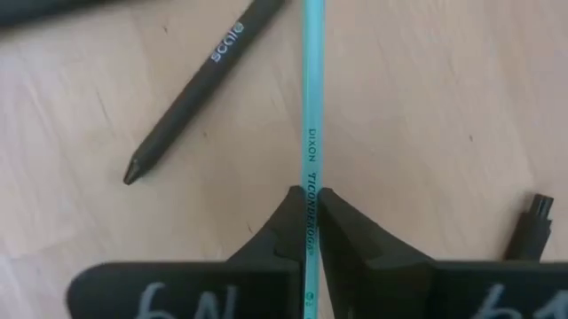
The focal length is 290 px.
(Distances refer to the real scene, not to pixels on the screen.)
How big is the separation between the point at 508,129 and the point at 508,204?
0.112ft

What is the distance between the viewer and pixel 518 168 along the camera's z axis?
0.423ft

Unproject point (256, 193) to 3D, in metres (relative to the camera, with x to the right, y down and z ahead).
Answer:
(-0.012, 0.015, 0.128)

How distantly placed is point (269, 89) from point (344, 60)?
0.114 feet

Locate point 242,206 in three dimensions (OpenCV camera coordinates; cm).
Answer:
(-1.8, 2.1, 12.8)

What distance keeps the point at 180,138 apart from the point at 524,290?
11.9 cm

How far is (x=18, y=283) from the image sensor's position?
0.424ft

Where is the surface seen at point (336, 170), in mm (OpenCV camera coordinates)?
(24, 5, 128)

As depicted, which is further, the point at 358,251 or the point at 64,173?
the point at 64,173

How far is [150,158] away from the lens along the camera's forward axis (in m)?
0.121

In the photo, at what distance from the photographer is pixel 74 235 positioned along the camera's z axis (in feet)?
0.420

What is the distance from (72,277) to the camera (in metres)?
0.129

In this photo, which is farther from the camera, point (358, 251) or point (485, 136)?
point (485, 136)

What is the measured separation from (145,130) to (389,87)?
0.108 metres

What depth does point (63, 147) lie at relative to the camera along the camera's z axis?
125 millimetres

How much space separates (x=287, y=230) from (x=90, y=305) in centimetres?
4.2

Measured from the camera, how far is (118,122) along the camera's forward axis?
0.124m

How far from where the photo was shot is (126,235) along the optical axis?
128 mm

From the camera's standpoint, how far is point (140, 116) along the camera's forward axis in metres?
0.124

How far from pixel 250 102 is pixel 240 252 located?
0.250 feet
